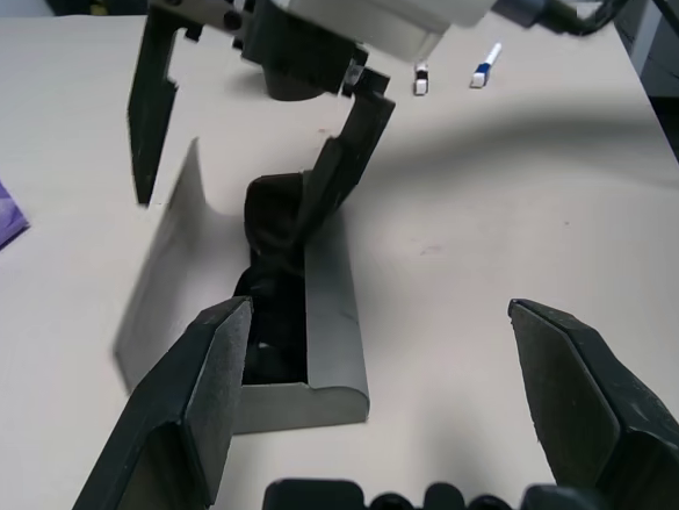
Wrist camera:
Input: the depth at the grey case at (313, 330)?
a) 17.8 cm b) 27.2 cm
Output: a)
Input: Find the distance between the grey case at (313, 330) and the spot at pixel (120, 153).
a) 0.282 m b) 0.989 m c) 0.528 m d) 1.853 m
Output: a)
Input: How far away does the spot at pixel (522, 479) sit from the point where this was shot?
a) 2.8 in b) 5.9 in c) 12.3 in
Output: b)
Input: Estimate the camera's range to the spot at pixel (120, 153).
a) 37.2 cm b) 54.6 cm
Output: a)
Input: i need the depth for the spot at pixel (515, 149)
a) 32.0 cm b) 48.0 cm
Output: a)
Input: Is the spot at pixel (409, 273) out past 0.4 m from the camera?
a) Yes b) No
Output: b)
